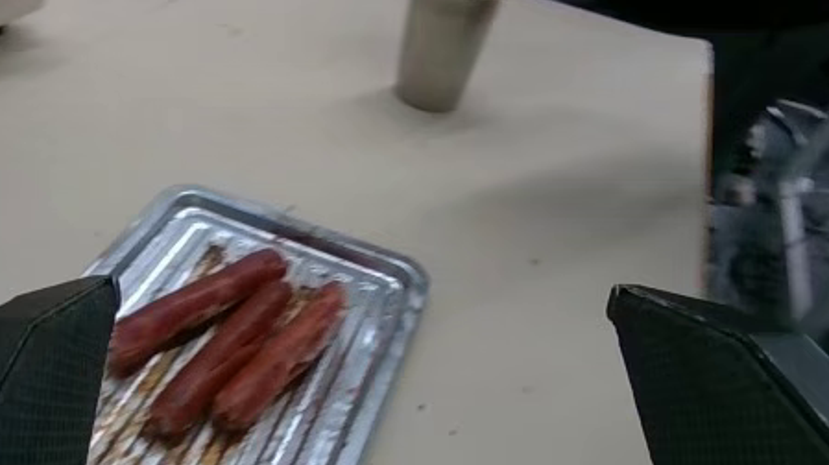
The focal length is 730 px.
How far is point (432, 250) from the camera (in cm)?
37.2
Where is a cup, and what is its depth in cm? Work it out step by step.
Location: (449, 19)
Endpoints: (405, 31), (482, 43)
Span in the image = √((482 - 405)² + (43 - 31)²) = 78 px
Physical span ≈ 4.9 cm
Depth = focal length × physical span / span in the image = 730 × 4.9 / 78 = 45.9 cm
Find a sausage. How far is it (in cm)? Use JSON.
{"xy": [181, 405], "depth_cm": 25.6}
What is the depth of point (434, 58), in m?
0.463
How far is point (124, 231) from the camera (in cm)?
34.2
